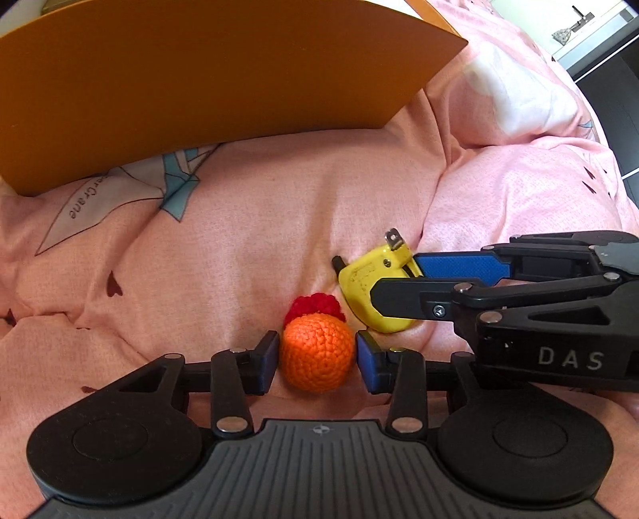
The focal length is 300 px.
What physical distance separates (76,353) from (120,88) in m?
0.127

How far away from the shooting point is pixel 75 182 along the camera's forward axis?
0.131 m

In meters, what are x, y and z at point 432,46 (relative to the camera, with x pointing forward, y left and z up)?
(0.140, -0.070, 0.139)

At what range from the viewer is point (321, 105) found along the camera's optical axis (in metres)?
0.179

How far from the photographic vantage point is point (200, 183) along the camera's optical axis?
0.170 m

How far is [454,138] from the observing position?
250 mm

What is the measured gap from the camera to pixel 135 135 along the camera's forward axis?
0.427 ft

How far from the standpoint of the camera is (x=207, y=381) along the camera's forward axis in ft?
0.292

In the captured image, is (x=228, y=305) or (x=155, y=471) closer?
(x=155, y=471)

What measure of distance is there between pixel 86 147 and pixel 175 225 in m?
0.073

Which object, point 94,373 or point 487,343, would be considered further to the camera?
point 94,373

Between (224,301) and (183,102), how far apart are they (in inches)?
4.31

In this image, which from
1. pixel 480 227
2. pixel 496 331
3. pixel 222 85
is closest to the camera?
pixel 496 331

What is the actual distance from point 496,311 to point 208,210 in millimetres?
153

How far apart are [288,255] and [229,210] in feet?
0.144

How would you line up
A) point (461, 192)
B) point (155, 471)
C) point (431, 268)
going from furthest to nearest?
point (461, 192) > point (431, 268) > point (155, 471)

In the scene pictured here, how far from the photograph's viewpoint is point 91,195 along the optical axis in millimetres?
133

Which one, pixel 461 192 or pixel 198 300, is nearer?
pixel 198 300

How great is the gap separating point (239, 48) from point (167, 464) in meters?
0.153

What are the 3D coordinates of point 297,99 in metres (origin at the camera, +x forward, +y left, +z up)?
(0.164, 0.014, 0.104)

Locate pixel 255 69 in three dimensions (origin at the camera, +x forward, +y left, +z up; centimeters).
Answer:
(12.5, 3.3, 10.0)

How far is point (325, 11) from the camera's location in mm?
99

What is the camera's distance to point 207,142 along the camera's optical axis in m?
0.172
